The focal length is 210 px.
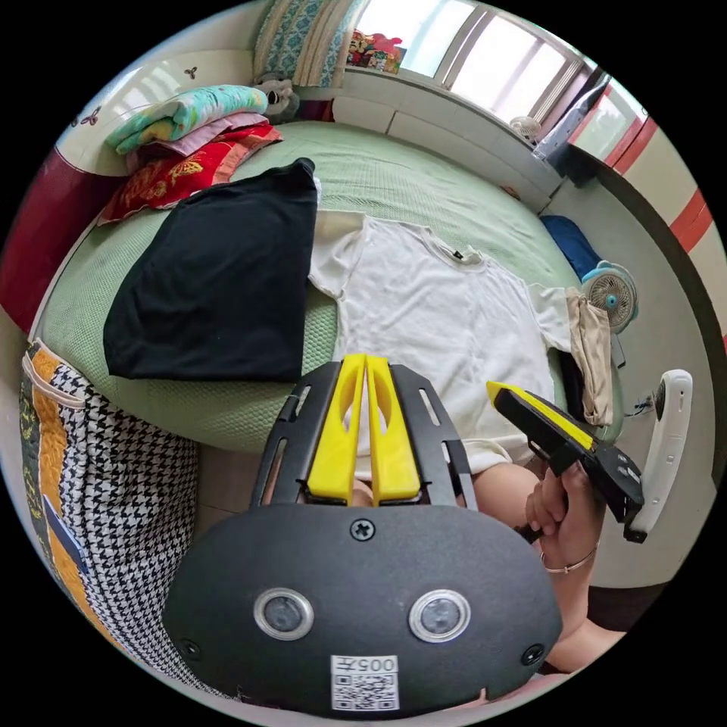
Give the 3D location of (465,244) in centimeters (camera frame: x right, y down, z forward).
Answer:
(25.6, -31.8, 46.1)

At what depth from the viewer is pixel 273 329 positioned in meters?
0.254

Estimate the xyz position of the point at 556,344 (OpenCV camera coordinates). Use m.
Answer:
(0.458, -0.056, 0.387)

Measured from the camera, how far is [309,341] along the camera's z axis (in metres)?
0.291

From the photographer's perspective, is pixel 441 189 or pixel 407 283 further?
pixel 441 189

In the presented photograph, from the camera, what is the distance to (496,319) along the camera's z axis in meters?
0.399

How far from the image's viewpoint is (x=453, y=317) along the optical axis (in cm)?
36.8

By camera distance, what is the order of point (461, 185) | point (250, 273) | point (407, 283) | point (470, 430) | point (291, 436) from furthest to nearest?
1. point (461, 185)
2. point (407, 283)
3. point (470, 430)
4. point (250, 273)
5. point (291, 436)

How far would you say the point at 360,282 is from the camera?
13.11 inches

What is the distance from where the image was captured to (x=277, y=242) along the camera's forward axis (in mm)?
260

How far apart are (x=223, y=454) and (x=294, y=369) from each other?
22.06 inches

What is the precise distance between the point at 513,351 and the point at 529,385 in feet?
0.257

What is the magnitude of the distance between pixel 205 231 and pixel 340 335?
0.280 m

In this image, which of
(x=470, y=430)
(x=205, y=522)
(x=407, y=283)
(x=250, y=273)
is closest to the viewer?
(x=250, y=273)

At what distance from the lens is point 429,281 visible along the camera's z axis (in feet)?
1.244

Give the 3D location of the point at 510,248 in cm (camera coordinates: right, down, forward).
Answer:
(48.4, -40.2, 54.7)

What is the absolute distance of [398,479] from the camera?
0.065m

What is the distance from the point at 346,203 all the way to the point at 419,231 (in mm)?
178

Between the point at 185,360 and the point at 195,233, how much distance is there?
0.208 metres

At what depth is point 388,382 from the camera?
0.343 feet

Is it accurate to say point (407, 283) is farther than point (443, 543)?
Yes

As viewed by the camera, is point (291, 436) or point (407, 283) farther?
point (407, 283)
